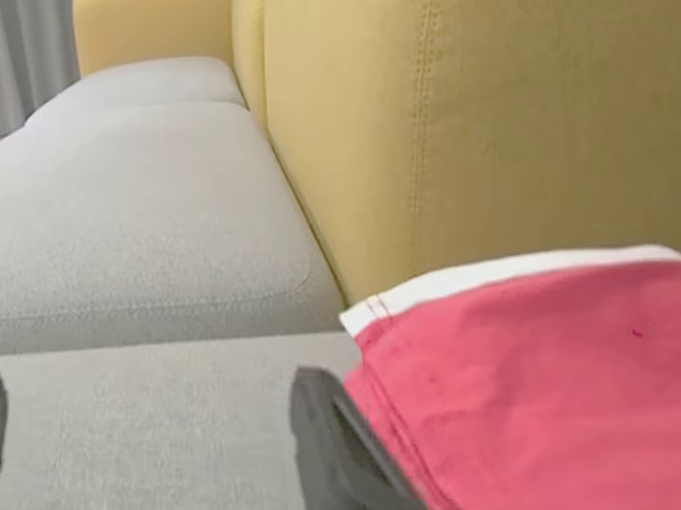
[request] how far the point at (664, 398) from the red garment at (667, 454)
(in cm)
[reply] approx. 4.4 cm
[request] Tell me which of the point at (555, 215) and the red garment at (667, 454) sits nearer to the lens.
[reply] the red garment at (667, 454)
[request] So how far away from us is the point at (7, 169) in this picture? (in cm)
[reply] approx. 99.4 cm
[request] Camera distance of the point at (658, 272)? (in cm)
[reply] approx. 29.9 cm
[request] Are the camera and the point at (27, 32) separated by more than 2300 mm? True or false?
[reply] true
